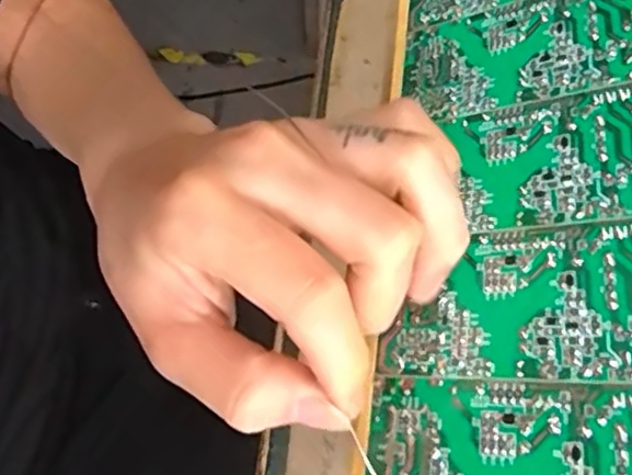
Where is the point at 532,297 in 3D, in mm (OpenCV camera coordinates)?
(62, 16, 187)

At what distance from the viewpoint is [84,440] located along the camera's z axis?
48.8cm

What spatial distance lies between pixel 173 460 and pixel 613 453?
0.391 m

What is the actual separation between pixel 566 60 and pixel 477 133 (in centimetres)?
3.7

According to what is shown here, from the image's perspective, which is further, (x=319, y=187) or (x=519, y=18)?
(x=519, y=18)

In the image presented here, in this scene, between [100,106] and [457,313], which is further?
[100,106]

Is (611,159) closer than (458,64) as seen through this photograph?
Yes

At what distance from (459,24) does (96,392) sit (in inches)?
15.09

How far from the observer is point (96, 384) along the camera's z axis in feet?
1.617

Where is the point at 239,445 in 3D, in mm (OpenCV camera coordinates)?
(-55, 147, 501)

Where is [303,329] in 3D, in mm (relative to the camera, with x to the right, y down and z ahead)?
(-3, 22, 168)

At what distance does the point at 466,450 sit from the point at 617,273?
2.46 inches

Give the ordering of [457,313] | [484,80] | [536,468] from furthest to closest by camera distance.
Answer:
[484,80]
[457,313]
[536,468]

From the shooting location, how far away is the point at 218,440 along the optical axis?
503 mm

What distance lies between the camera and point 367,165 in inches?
7.09

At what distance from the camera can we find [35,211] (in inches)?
17.12

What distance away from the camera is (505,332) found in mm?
188

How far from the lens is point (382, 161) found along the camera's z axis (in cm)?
17.7

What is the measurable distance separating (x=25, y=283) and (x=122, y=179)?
9.47 inches

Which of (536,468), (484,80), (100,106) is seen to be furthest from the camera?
(100,106)

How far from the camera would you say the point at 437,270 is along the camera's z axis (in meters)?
0.189

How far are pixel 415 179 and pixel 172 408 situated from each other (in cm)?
38.1

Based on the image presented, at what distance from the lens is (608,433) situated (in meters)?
0.164
